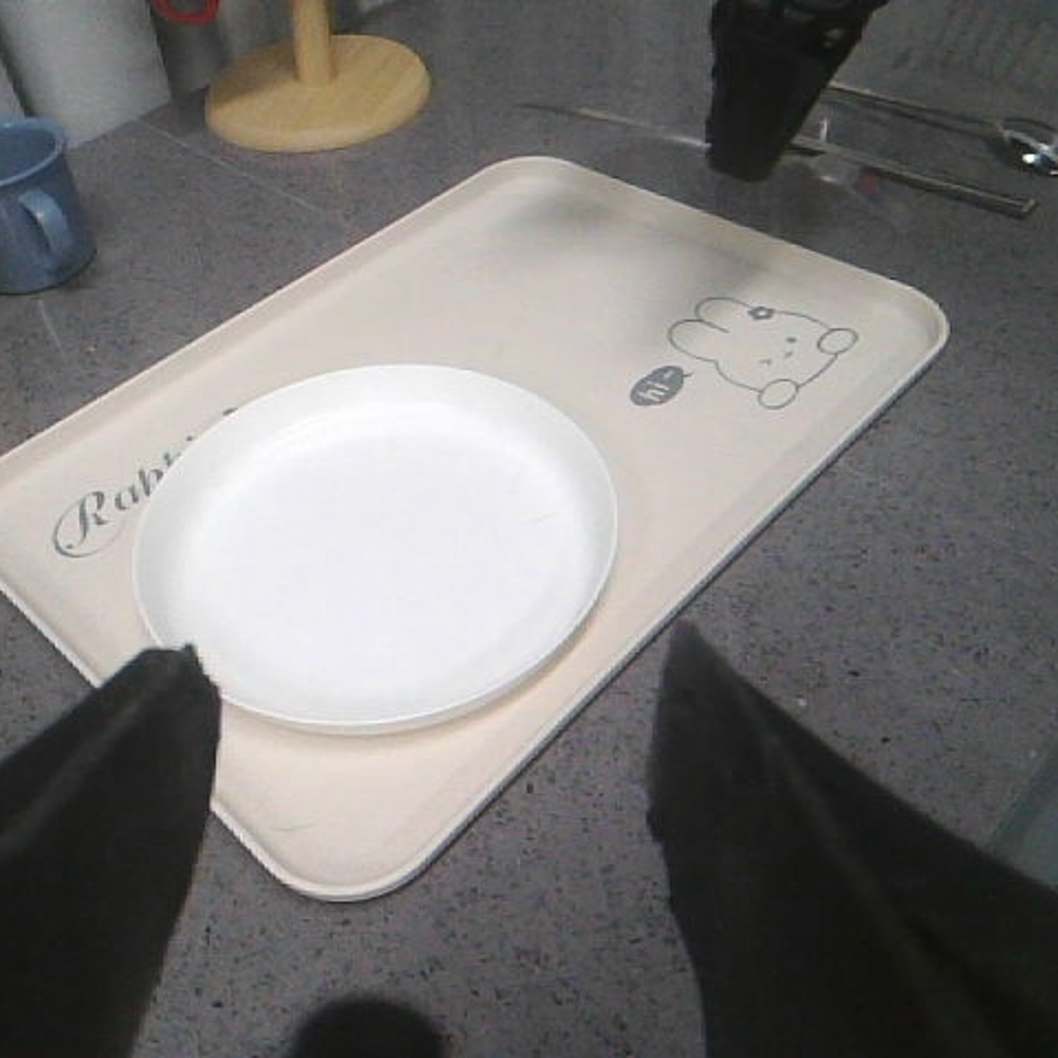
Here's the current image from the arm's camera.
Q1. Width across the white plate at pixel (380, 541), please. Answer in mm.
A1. About 184 mm.

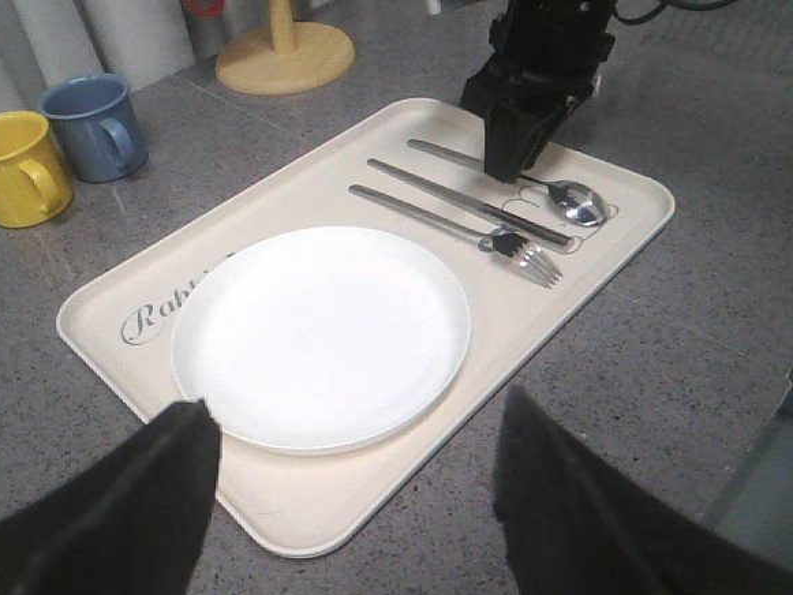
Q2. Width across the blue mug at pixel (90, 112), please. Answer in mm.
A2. About 63 mm.

